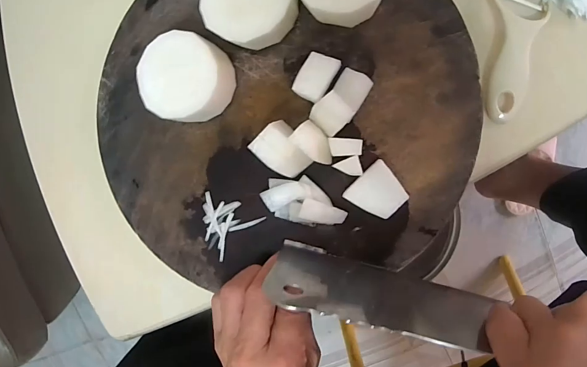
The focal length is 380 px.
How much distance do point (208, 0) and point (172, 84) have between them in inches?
2.43

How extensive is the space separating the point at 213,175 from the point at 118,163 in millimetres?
94

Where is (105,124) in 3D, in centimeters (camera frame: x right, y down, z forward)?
(-16.6, -5.1, 30.0)

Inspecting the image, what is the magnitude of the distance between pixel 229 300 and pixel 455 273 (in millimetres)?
634

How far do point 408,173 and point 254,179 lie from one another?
0.109 m

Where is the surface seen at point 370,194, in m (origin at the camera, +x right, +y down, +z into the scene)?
(0.051, 0.008, 0.251)

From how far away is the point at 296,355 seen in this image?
219 mm

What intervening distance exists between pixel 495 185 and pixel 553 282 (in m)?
0.405

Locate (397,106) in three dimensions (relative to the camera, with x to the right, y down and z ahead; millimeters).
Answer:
(71, -53, 249)

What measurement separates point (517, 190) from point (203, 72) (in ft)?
1.508

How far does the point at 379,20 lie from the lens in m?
0.245

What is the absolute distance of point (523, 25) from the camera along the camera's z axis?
0.793ft

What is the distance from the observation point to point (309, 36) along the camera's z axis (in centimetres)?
25.8

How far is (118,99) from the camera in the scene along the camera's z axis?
0.296 metres

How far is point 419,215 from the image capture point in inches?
9.89

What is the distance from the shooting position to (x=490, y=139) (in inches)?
10.78

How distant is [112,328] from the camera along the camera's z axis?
14.61 inches

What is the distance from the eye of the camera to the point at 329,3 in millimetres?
213
